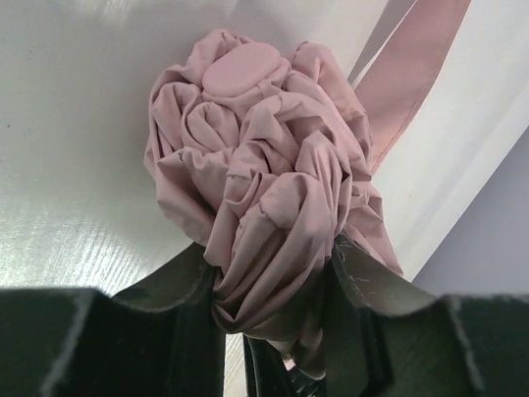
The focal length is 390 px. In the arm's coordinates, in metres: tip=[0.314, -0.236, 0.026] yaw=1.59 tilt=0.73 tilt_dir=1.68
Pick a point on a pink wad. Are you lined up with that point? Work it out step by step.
Pink wad: at (261, 158)
Spot straight below the gripper: (239, 184)
Error right in the image ≈ -0.014 m (measured in the arm's xy plane; from this camera angle, the point appears right of the landing spot)
Error up in the image ≈ 0.050 m
Image right, in the arm's axes = (cos(yaw), sin(yaw)) = (cos(1.59), sin(1.59)) = (-0.019, 1.000)
Image up, in the arm's axes = (-sin(yaw), cos(yaw)) = (-1.000, -0.019)
Move = error right · image right + error up · image up = -0.014 · (-0.019, 1.000) + 0.050 · (-1.000, -0.019) = (-0.050, -0.015) m
New position = tip + move = (0.314, -0.236) + (-0.050, -0.015) = (0.264, -0.251) m
Distance to move = √((-0.050)² + (-0.015)²) = 0.052 m
Lined up (within 0.02 m)? 0.052 ≥ 0.02, so no
